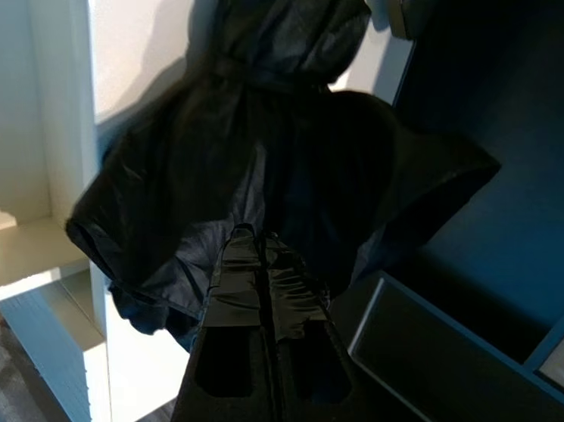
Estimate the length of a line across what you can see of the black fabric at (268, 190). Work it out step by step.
Actual size ≈ 13.8 cm
Opposite edges: (181, 84), (348, 286)
Size in pixels = √((348 − 181)² + (286 − 84)²) = 262 px
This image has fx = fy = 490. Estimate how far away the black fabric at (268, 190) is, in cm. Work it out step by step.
Depth = focal length × actual size ÷ size in pixels = 490 × 13.8 ÷ 262 = 25.8 cm
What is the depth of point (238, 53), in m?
0.237
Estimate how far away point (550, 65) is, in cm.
39.5
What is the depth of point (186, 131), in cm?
23.9
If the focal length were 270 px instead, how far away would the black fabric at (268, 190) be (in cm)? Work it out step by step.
Depth = focal length × actual size ÷ size in pixels = 270 × 13.8 ÷ 262 = 14.2 cm
